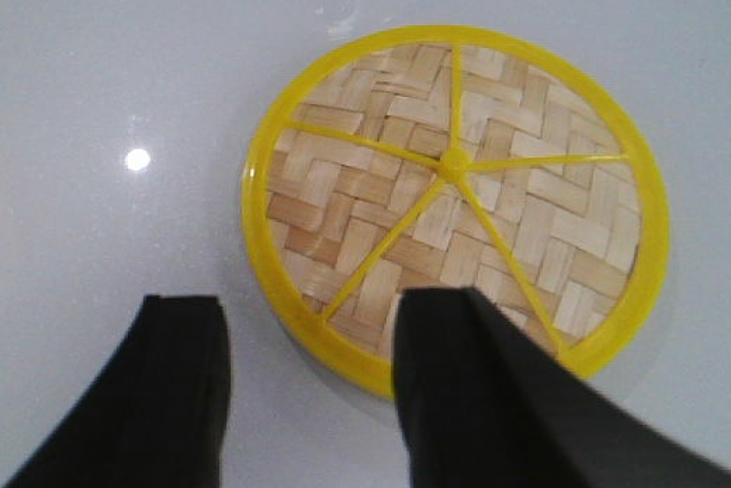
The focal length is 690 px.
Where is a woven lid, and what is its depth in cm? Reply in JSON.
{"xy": [436, 156], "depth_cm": 35.4}
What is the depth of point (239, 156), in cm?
40.7
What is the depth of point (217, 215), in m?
0.390
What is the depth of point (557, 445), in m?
0.069
